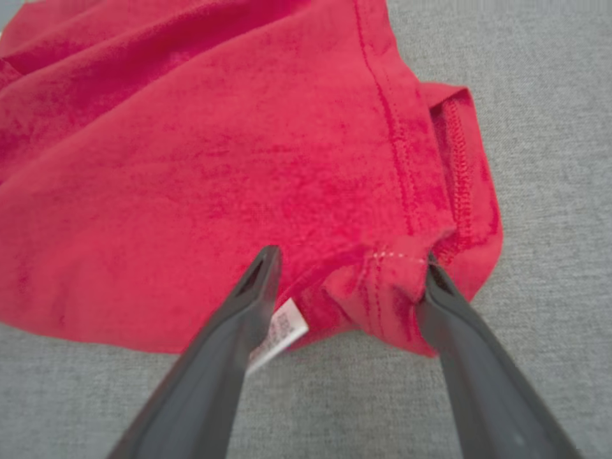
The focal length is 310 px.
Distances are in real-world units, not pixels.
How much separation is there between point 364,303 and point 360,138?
2.61 inches

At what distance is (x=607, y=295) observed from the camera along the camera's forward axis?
10.0cm

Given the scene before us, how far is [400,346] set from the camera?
0.341 feet

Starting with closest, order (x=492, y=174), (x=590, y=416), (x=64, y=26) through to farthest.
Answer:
(x=590, y=416) → (x=492, y=174) → (x=64, y=26)

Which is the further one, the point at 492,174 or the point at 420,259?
the point at 492,174

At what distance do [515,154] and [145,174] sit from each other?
15.3 centimetres

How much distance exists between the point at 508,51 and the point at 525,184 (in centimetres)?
7.9

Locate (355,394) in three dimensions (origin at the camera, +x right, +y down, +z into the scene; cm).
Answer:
(1.7, 5.7, 10.7)

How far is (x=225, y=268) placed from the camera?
4.87 inches

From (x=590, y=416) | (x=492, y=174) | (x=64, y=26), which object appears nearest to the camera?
(x=590, y=416)

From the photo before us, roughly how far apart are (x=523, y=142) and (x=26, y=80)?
218 mm

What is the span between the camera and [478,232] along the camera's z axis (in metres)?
0.112

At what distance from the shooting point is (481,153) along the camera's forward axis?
0.408 ft

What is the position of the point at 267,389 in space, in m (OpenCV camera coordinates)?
(-0.014, 0.058, 0.114)

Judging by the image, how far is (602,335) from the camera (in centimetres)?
9.6

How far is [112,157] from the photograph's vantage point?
12.9 centimetres

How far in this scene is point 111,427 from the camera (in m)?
0.123

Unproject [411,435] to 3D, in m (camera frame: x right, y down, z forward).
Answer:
(0.034, 0.067, 0.100)

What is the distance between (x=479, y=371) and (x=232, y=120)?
11.9 cm

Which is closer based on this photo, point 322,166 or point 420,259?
point 420,259

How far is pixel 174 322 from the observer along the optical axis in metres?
0.120

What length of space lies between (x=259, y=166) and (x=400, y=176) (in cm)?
5.6

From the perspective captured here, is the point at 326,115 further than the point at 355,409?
Yes
